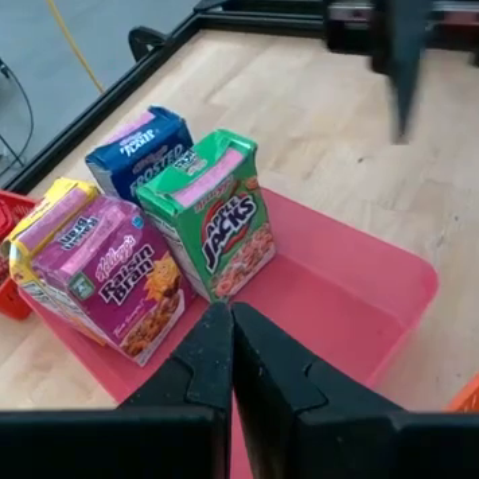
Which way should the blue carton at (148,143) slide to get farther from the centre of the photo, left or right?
Left.
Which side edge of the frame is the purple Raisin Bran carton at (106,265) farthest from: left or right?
Right.
